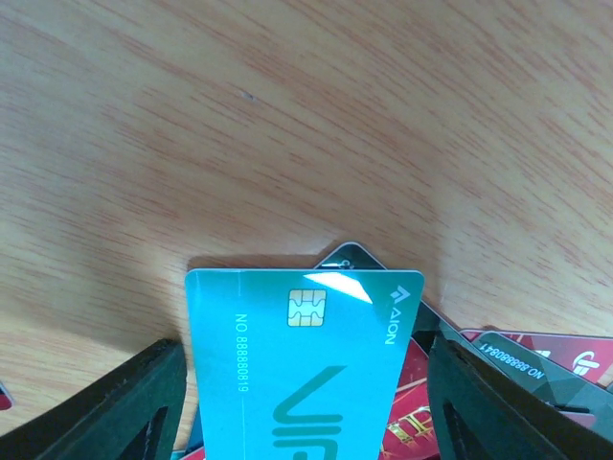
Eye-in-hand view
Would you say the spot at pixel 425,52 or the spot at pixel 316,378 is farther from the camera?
The spot at pixel 316,378.
